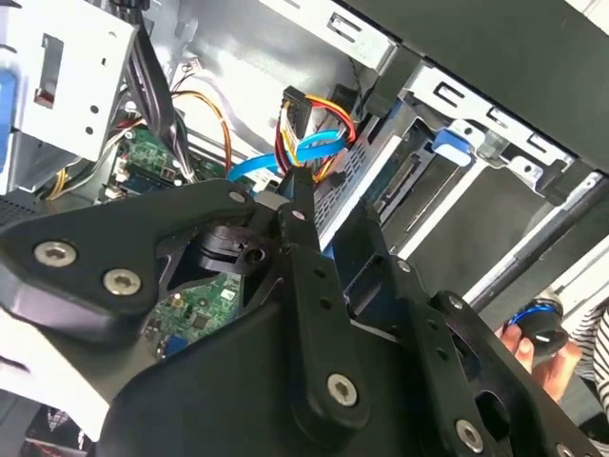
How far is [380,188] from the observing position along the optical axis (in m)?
0.191

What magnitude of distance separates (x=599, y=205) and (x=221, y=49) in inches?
10.31

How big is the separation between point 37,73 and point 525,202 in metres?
0.240

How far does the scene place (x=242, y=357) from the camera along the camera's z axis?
68 mm

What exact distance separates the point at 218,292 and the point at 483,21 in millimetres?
343

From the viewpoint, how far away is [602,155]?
151 millimetres

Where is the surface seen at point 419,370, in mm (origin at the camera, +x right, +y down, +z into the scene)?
(24, 30, 78)

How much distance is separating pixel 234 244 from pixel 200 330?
0.359 meters

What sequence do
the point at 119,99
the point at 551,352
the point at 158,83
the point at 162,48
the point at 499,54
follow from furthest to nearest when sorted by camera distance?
1. the point at 551,352
2. the point at 119,99
3. the point at 162,48
4. the point at 158,83
5. the point at 499,54

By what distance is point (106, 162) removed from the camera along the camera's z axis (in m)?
0.327

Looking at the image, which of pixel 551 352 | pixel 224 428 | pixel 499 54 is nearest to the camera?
pixel 224 428

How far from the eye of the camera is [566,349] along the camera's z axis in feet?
1.364

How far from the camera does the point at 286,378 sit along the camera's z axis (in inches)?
2.68

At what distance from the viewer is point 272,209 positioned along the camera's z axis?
12.0cm

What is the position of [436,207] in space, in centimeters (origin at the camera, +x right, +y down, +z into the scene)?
(6.6, -1.0, 18.7)

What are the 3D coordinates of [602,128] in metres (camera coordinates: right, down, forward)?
(0.117, -0.038, 0.145)

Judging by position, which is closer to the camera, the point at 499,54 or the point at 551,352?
the point at 499,54

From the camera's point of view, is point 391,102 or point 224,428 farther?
point 391,102

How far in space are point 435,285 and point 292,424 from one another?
8.87 inches

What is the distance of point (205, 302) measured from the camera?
0.408 m

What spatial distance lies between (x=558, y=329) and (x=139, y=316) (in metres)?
0.448

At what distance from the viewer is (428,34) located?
128mm

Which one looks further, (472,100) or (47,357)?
(472,100)
